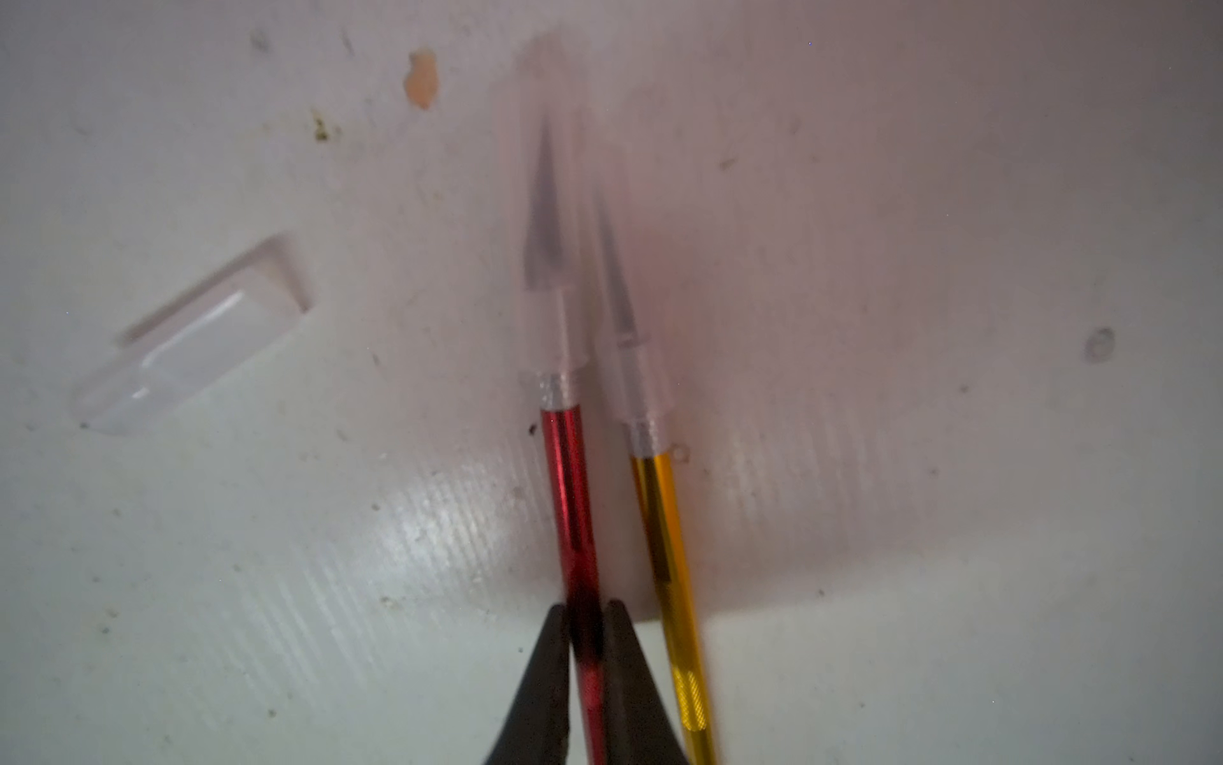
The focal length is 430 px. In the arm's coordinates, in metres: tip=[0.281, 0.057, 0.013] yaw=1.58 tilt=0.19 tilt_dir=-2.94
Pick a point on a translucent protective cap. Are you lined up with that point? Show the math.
Translucent protective cap: at (546, 311)
Going straight down, the gripper lands at: (593, 626)
Error right in the picture ≈ -0.009 m
Error up in the picture ≈ 0.065 m
Picture right, in the arm's axes = (cos(yaw), sin(yaw)) = (cos(1.58), sin(1.58)) = (-0.009, 1.000)
Picture up, in the arm's axes = (-sin(yaw), cos(yaw)) = (-1.000, -0.009)
Move = error right × picture right + error up × picture up = -0.009 × (-0.009, 1.000) + 0.065 × (-1.000, -0.009) = (-0.065, -0.010) m
Target = tip + move = (0.281, 0.057) + (-0.065, -0.010) = (0.216, 0.047) m
Length of the move = √((-0.065)² + (-0.010)²) = 0.066 m
Lined up (within 0.02 m)? 0.066 ≥ 0.02, so no
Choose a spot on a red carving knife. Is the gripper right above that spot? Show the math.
Red carving knife: at (563, 478)
Going straight down, the gripper lands at: (593, 626)
Error right in the picture ≈ -0.007 m
Error up in the picture ≈ 0.035 m
Picture right, in the arm's axes = (cos(yaw), sin(yaw)) = (cos(1.58), sin(1.58)) = (-0.009, 1.000)
Picture up, in the arm's axes = (-sin(yaw), cos(yaw)) = (-1.000, -0.009)
Move = error right × picture right + error up × picture up = -0.007 × (-0.009, 1.000) + 0.035 × (-1.000, -0.009) = (-0.035, -0.007) m
Target = tip + move = (0.281, 0.057) + (-0.035, -0.007) = (0.246, 0.050) m
Length of the move = √((-0.035)² + (-0.007)²) = 0.036 m
Lined up (within 0.02 m)? 0.036 ≥ 0.02, so no
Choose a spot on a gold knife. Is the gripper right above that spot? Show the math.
Gold knife: at (662, 530)
Going straight down, the gripper lands at: (593, 626)
Error right in the picture ≈ 0.013 m
Error up in the picture ≈ 0.026 m
Picture right, in the arm's axes = (cos(yaw), sin(yaw)) = (cos(1.58), sin(1.58)) = (-0.009, 1.000)
Picture up, in the arm's axes = (-sin(yaw), cos(yaw)) = (-1.000, -0.009)
Move = error right × picture right + error up × picture up = 0.013 × (-0.009, 1.000) + 0.026 × (-1.000, -0.009) = (-0.026, 0.013) m
Target = tip + move = (0.281, 0.057) + (-0.026, 0.013) = (0.255, 0.070) m
Length of the move = √((-0.026)² + 0.013²) = 0.029 m
Lined up (within 0.02 m)? 0.029 ≥ 0.02, so no
